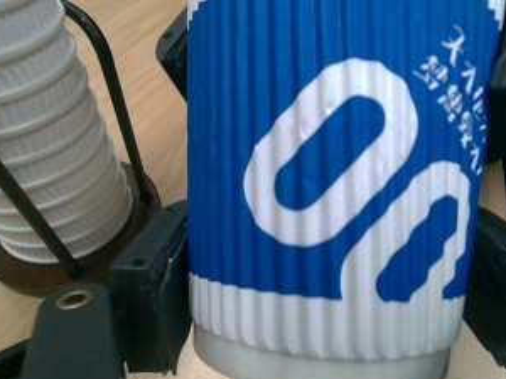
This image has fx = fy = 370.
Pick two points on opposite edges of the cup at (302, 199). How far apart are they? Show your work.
Physical size ≈ 5.1 cm
Opposite edges: (189, 199), (476, 199)
Size in the image = 476 − 189 = 287 px
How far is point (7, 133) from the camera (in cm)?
14.7
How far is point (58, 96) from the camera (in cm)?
15.6
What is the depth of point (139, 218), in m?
0.236
